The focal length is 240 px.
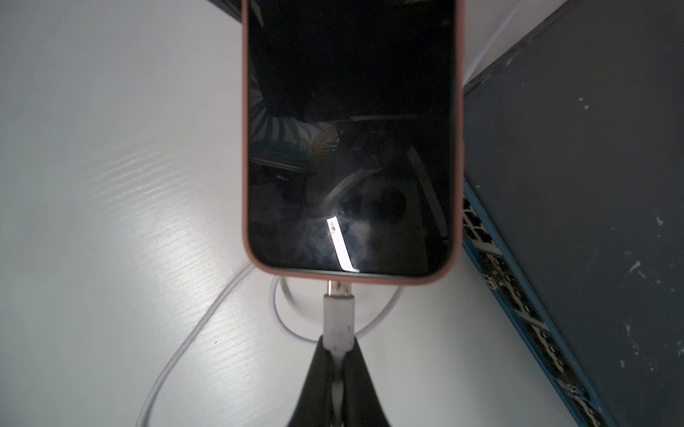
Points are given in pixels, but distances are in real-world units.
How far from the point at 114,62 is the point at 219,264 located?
0.134 meters

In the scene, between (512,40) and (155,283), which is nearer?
(155,283)

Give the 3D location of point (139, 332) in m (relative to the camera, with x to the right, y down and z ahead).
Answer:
(-0.129, 0.074, 0.156)

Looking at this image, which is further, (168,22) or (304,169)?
(168,22)

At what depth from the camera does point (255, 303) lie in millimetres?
168

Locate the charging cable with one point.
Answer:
[339,322]

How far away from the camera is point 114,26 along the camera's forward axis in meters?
0.148

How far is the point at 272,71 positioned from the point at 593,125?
206 mm

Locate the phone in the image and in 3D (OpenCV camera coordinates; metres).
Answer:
(347, 111), at (0.004, -0.030, 0.077)

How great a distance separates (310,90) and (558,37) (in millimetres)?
176

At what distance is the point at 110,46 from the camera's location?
0.148 meters

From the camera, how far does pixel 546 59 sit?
0.149m

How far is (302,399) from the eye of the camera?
0.065 metres

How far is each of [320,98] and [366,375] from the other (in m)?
0.082

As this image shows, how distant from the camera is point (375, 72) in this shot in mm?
75

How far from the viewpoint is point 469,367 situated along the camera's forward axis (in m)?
0.201

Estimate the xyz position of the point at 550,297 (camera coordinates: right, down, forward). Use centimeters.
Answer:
(14.3, 5.4, 16.0)

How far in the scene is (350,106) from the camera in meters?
0.077
